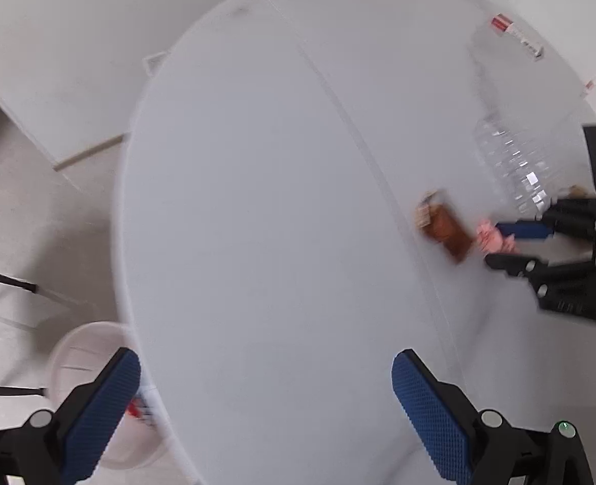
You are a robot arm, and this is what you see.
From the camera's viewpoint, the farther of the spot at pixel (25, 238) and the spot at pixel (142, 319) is the spot at pixel (25, 238).
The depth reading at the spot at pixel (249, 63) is 33.2 cm.
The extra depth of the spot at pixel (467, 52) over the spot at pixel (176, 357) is 18.8 cm.
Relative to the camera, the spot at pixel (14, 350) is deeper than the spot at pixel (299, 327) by 59.8 cm.
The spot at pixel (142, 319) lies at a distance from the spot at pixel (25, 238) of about 133.7 cm.
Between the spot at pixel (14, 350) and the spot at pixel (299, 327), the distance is 134.7 cm.
